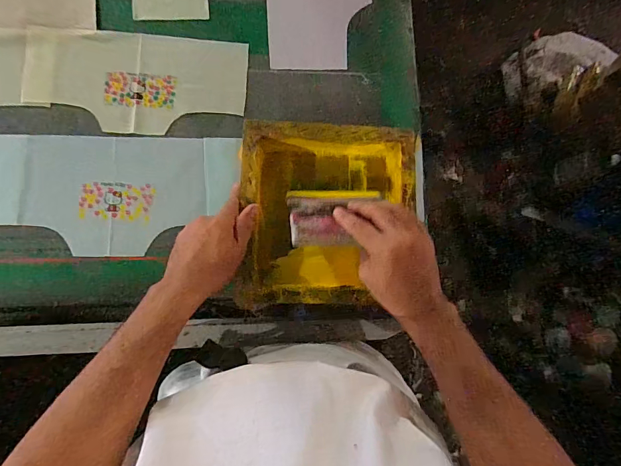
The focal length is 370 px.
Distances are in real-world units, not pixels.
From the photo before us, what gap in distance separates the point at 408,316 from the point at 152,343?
0.889ft

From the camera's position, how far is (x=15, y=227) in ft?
1.628

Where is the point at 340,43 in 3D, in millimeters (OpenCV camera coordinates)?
(46, -297, 582)

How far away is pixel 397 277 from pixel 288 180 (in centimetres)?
23.0

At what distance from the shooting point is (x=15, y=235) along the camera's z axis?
49.4 cm

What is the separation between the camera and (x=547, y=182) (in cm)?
138.7

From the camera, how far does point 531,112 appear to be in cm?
151.8

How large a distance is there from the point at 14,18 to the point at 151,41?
19.2 cm

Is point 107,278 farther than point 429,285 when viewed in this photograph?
Yes

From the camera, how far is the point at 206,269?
42.7 cm

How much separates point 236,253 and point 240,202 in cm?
7.3

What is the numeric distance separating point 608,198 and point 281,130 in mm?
1133

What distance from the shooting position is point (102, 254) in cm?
50.1

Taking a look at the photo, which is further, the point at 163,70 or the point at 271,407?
the point at 163,70

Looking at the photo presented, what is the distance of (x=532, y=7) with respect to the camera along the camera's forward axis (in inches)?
59.20

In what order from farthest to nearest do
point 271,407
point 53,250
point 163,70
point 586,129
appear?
point 586,129
point 163,70
point 53,250
point 271,407

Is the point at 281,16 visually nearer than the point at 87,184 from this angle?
No

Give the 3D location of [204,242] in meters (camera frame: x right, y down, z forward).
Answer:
(-0.125, 0.011, 0.437)

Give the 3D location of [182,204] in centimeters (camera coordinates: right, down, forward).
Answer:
(-18.0, -4.1, 52.2)

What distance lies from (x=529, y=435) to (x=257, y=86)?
54.7 cm

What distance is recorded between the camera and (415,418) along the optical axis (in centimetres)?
40.5

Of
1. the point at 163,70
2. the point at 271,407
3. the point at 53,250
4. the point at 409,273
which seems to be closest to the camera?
the point at 271,407

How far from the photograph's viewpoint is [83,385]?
0.341m
